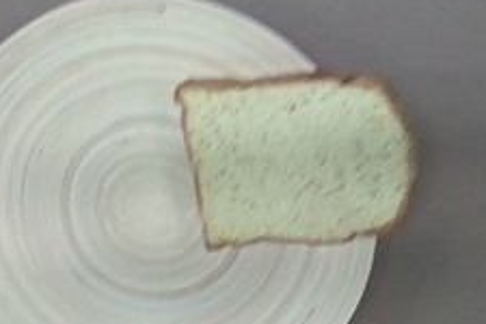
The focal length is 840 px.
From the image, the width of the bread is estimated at 14.2 cm.
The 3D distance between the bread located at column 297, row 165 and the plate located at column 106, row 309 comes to 17.8 cm.
